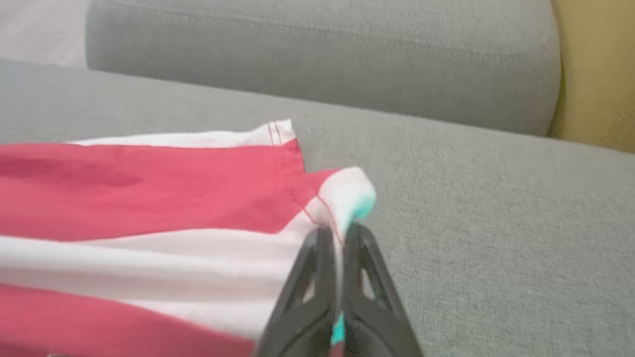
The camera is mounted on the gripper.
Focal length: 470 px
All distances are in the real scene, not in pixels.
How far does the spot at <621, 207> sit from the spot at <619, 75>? 8.4 inches
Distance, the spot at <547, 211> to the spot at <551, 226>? 0.5 inches
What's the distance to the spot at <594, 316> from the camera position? 9.3 inches
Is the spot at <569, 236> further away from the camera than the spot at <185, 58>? Nope
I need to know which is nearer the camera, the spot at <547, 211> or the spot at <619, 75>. The spot at <547, 211>
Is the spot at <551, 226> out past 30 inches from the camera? Nope
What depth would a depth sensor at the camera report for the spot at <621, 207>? 11.7 inches
